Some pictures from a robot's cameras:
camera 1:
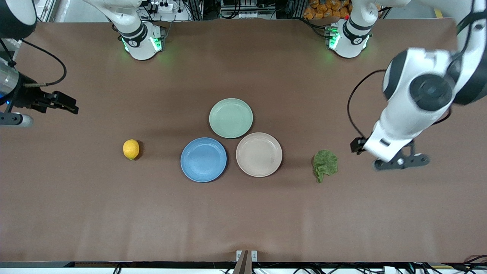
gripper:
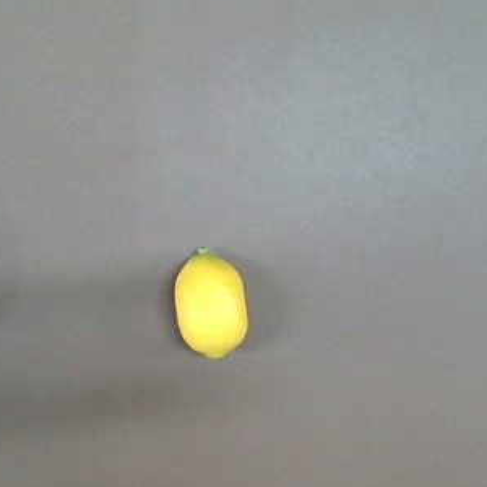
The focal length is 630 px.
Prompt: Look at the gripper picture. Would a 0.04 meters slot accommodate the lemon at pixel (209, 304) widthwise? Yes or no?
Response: No.

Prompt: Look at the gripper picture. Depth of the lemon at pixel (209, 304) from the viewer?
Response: 0.505 meters from the camera.

